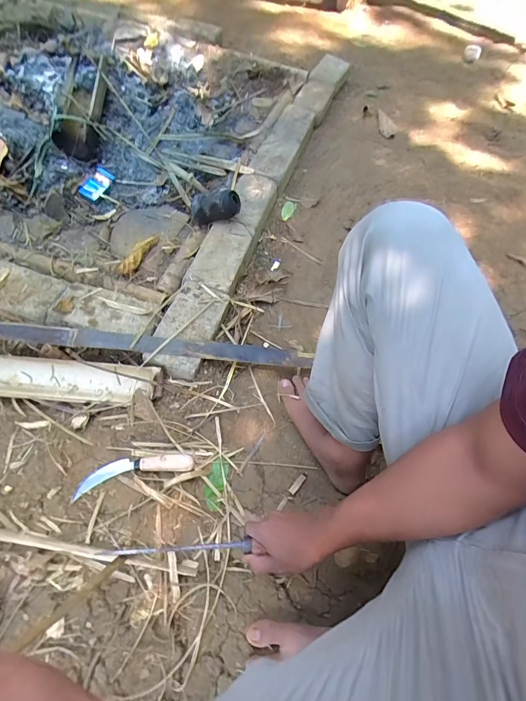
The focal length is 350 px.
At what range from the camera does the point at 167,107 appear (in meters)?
1.270

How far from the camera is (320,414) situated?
1.888 ft

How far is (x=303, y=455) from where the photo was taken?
66.4cm

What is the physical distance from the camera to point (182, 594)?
1.769ft

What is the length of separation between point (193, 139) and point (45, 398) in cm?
94.5

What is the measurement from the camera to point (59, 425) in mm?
657

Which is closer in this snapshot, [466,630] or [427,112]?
[466,630]

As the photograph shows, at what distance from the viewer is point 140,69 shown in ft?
4.711

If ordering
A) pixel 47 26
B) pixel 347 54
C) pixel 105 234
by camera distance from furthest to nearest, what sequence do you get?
pixel 347 54 > pixel 47 26 > pixel 105 234

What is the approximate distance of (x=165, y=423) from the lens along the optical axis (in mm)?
650

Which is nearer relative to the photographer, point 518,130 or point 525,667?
point 525,667

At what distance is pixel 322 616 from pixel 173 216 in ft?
2.925

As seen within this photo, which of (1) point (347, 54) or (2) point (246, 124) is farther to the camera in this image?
(1) point (347, 54)

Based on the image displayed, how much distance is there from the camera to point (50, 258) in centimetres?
82.1

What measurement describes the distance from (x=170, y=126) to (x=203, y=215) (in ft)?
1.963

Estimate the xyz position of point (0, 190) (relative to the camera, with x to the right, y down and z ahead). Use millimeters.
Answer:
(-729, -445, 983)

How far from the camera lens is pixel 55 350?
696mm

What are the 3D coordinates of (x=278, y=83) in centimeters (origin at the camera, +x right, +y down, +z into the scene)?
(6.0, -106.6, 141.3)

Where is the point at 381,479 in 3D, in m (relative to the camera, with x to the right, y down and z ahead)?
(0.132, 0.143, 0.393)

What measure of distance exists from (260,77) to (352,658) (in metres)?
1.792

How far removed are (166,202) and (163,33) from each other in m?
1.155

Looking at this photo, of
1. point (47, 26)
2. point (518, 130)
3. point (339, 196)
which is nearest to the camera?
point (339, 196)

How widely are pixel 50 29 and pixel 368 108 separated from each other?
1.408 m
